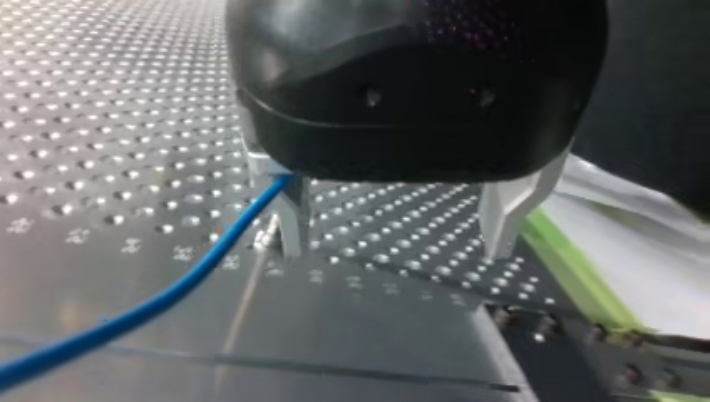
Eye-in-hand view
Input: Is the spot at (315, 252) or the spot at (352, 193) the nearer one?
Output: The spot at (315, 252).
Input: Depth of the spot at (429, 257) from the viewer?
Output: About 11.5 inches.
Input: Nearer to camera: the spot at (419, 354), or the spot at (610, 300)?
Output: The spot at (419, 354).
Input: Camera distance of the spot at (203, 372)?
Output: About 6.7 inches.
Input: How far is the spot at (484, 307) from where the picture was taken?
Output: About 10.3 inches.
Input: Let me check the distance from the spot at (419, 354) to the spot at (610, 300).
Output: About 7.2 inches.
